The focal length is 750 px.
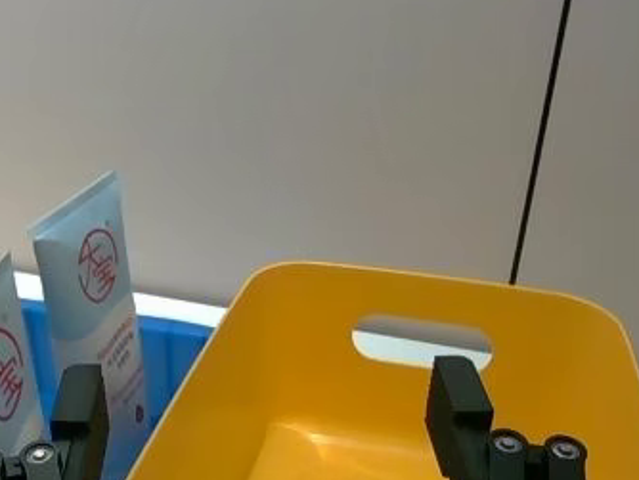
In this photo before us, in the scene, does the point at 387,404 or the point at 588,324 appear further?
the point at 387,404

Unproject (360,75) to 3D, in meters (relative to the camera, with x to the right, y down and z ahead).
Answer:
(0.026, -0.110, 0.522)

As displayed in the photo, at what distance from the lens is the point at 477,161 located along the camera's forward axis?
530 mm

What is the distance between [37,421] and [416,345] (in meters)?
0.340

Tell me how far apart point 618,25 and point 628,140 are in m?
0.071

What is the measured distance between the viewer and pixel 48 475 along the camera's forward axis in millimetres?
142

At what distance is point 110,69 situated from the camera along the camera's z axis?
562 millimetres

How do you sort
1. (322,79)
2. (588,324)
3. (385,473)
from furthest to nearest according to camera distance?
(322,79), (385,473), (588,324)

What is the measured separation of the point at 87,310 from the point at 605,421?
25.7cm

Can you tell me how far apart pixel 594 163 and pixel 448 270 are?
124 mm

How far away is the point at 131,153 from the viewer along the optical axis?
58.8 cm

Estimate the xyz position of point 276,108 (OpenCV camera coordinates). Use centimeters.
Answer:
(-3.2, -9.3, 54.5)

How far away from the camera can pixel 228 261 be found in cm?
61.1

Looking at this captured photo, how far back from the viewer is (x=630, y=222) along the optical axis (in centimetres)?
51.9

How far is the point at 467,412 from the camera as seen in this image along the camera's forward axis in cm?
16.8

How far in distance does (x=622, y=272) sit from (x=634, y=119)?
105 mm

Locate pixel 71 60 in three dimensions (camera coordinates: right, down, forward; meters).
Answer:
(-0.188, -0.136, 0.565)

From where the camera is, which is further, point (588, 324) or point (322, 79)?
point (322, 79)

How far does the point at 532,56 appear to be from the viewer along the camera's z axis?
0.493 m

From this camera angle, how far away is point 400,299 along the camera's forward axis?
0.429 metres

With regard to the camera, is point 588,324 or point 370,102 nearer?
point 588,324

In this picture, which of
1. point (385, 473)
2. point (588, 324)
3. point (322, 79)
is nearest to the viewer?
point (588, 324)

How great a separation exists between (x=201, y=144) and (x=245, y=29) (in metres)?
0.093
